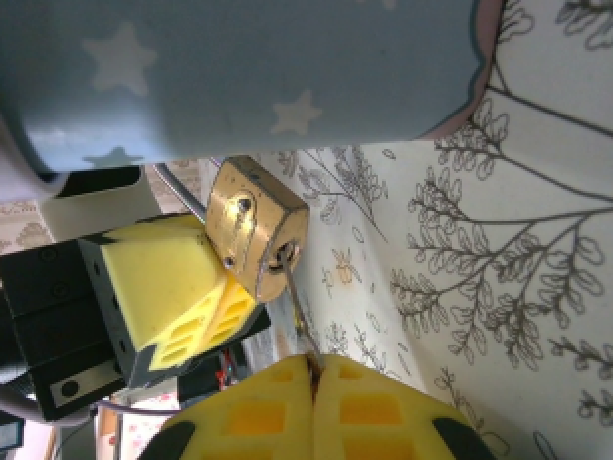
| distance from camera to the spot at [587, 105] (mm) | 42 |
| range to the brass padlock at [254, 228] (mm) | 95 |
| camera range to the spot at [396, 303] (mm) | 90 |
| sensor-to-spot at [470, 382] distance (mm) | 69 |
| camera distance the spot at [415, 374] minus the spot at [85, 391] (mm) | -67 |
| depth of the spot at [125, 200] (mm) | 180 |
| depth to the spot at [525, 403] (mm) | 57 |
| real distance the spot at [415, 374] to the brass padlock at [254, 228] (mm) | 51 |
